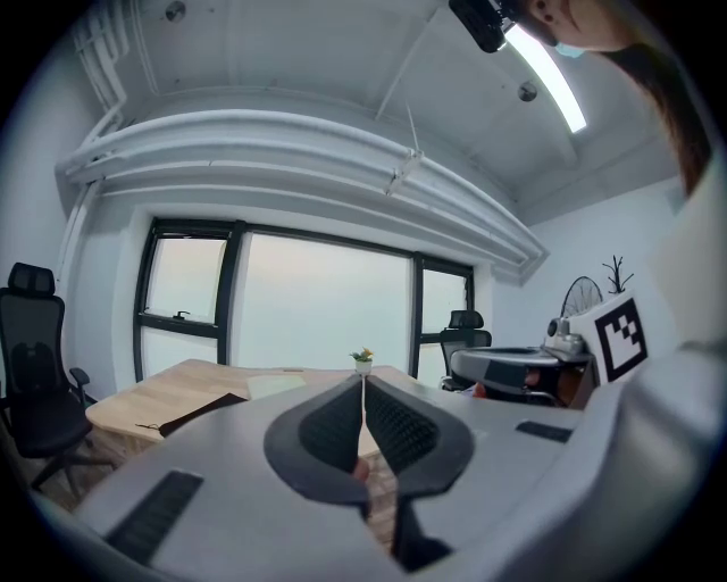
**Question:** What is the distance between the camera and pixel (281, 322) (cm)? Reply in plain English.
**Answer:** The distance between the lens and pixel (281, 322) is 132.6 cm.

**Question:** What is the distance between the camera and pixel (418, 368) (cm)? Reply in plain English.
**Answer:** The distance between the lens and pixel (418, 368) is 160.6 cm.

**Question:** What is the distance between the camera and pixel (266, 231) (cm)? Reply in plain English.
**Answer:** The distance between the lens and pixel (266, 231) is 130.6 cm.

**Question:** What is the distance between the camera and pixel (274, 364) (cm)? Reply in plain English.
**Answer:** The distance between the lens and pixel (274, 364) is 126.5 cm.

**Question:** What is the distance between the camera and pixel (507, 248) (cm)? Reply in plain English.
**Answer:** The distance between the lens and pixel (507, 248) is 187.6 cm.

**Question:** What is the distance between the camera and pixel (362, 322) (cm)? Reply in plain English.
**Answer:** The distance between the lens and pixel (362, 322) is 155.5 cm.

